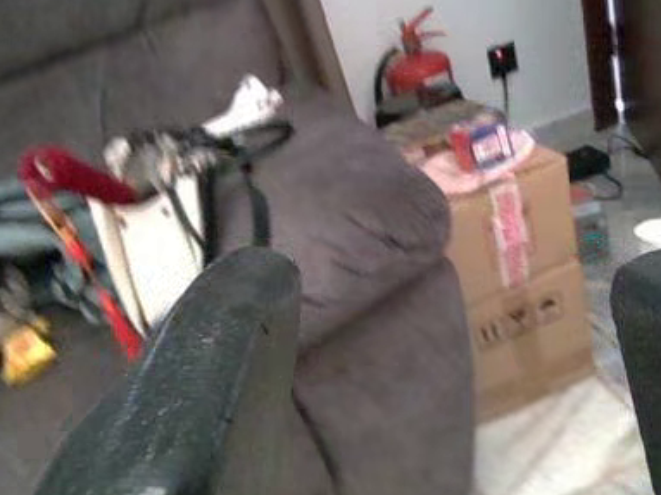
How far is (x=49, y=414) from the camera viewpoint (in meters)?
0.815

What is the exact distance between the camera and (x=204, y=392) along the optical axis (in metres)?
0.066

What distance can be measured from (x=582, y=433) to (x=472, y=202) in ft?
1.383

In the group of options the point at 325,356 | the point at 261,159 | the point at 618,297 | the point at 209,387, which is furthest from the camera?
the point at 261,159

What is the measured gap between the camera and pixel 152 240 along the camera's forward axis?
0.857m

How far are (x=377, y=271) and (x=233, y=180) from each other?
0.268 metres

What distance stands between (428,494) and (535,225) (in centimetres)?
42.0

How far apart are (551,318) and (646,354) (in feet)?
3.516

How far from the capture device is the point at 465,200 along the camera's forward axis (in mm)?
988

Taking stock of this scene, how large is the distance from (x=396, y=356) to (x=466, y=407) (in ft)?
0.443

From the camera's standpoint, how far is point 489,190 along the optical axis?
991 millimetres

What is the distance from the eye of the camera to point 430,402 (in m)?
0.861

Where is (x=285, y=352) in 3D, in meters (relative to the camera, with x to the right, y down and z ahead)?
(-0.006, 0.014, 0.094)

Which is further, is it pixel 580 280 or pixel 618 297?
pixel 580 280

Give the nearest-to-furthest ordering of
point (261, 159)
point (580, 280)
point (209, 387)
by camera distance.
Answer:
point (209, 387), point (261, 159), point (580, 280)

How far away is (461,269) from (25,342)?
58.2cm

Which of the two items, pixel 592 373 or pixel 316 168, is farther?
pixel 592 373

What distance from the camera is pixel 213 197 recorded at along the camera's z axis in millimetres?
877

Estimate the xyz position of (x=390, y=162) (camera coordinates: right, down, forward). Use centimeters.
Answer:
(7.1, -9.8, 80.9)

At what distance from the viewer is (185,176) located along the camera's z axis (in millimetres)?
859

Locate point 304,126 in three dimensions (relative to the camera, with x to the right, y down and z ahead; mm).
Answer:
(-34, -167, 979)

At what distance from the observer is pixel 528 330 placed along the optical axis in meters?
1.103

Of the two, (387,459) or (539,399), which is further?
(539,399)
